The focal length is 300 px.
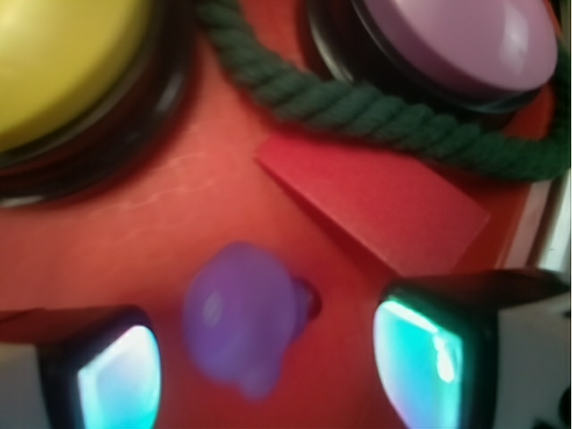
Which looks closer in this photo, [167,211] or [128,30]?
[128,30]

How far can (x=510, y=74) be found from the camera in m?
0.067

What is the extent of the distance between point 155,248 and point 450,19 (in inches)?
3.77

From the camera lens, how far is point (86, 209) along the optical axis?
3.22 inches

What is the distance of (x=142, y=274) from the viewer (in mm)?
83

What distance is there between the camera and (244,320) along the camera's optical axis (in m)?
0.063

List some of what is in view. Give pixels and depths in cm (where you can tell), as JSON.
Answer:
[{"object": "green rope", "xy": [376, 111]}, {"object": "red wedge block", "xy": [380, 201], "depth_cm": 7.7}, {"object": "pink-domed button", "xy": [455, 41], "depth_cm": 6.4}, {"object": "toy", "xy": [244, 317], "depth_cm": 6.3}]

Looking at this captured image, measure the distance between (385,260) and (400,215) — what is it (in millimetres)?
12

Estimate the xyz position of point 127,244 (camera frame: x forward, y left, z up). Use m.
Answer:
(0.083, 0.041, -0.007)

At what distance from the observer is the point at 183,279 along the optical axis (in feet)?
0.277

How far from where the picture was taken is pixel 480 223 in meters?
0.073

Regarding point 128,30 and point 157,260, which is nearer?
point 128,30

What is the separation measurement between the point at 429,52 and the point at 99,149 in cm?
8.2

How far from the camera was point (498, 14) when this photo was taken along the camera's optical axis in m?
0.066

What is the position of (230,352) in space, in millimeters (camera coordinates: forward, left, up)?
(62, 9, -28)

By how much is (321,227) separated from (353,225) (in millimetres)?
13

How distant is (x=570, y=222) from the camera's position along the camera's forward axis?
0.085 meters

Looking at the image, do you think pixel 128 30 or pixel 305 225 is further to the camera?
pixel 305 225
